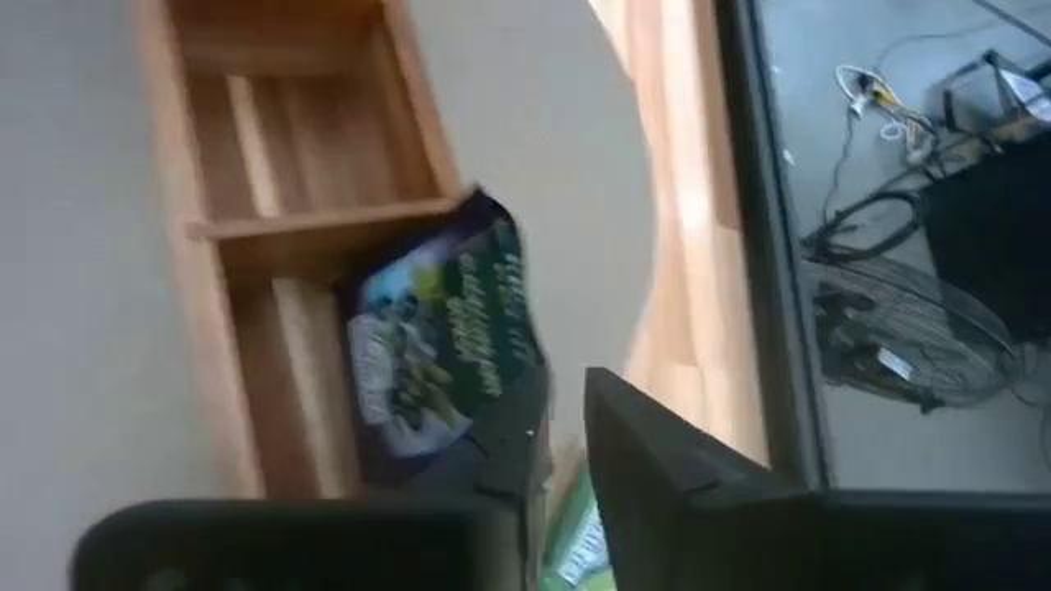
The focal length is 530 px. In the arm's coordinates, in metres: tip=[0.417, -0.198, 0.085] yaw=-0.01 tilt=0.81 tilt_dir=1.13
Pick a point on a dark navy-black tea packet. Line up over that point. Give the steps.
Dark navy-black tea packet: pixel (439, 343)
Where the gripper would land: (446, 437)
Gap right in the image ≈ -0.018 m
Gap up in the image ≈ 0.018 m
Image right, in the arm's axes = (cos(yaw), sin(yaw)) = (cos(-0.01), sin(-0.01)) = (1.000, -0.010)
Image up, in the arm's axes = (-sin(yaw), cos(yaw)) = (0.010, 1.000)
Move = gap right * image right + gap up * image up = -0.018 * (1.000, -0.010) + 0.018 * (0.010, 1.000) = (-0.018, 0.018) m
Target = tip + move = (0.417, -0.198) + (-0.018, 0.018) = (0.399, -0.180) m
Distance to move = sqrt((-0.018)^2 + 0.018^2) = 0.025 m
Already lined up (within 0.02 m)? 0.025 >= 0.02, so no
